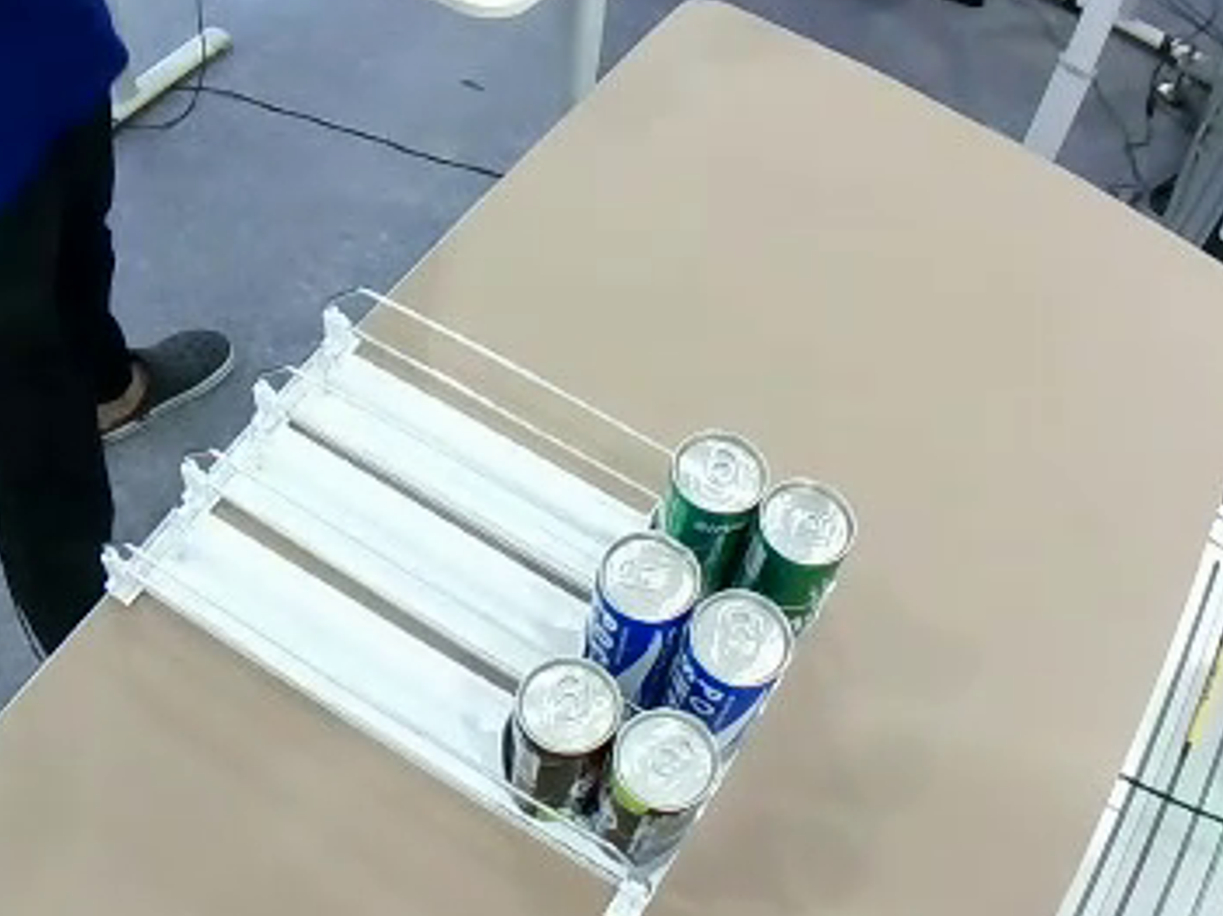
(1) Is the dark slim metal can at (566, 719) too wide for a 30 millimetres grip?
(A) No
(B) Yes
Solution: B
(2) The green can at (719, 478) stays where it is. Does the dark slim metal can at (566, 719) need to move up or down in the image to get there?
(A) down
(B) up
Solution: B
